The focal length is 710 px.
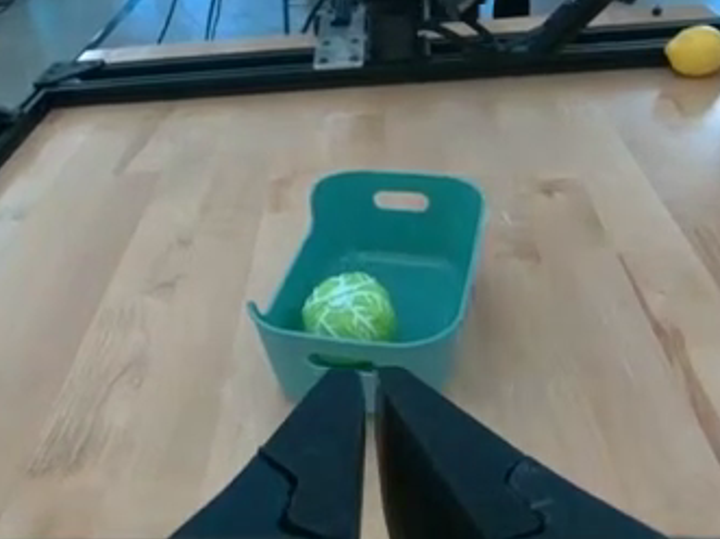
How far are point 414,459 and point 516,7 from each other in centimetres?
113.3

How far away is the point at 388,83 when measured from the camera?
70.1 cm

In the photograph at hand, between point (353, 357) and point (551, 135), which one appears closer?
point (353, 357)

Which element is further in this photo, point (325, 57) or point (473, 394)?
point (325, 57)

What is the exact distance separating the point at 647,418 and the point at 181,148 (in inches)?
17.29

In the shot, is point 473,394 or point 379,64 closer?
point 473,394

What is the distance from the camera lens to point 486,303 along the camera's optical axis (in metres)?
0.422

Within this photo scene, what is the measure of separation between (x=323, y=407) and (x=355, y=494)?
0.073 ft

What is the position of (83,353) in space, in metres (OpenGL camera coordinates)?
(-0.163, -0.049, -0.403)

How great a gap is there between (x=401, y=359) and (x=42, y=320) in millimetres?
243

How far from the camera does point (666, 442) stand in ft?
1.091

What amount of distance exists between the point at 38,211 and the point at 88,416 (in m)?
0.244

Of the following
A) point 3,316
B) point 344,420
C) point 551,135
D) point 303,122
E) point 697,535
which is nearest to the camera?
point 344,420

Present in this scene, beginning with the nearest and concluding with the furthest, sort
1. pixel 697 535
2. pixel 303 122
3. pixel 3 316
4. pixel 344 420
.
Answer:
1. pixel 344 420
2. pixel 697 535
3. pixel 3 316
4. pixel 303 122

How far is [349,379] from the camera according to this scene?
0.102 meters

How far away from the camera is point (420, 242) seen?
449 millimetres

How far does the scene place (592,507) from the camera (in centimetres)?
6.5

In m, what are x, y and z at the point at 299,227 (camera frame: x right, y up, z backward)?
(-0.044, 0.030, -0.502)

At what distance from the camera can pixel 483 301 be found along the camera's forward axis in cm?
42.4

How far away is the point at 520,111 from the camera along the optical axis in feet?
2.076

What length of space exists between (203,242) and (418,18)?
0.341 m

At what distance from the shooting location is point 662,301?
41.6 cm

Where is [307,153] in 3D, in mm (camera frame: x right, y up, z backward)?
(-45, 98, -594)
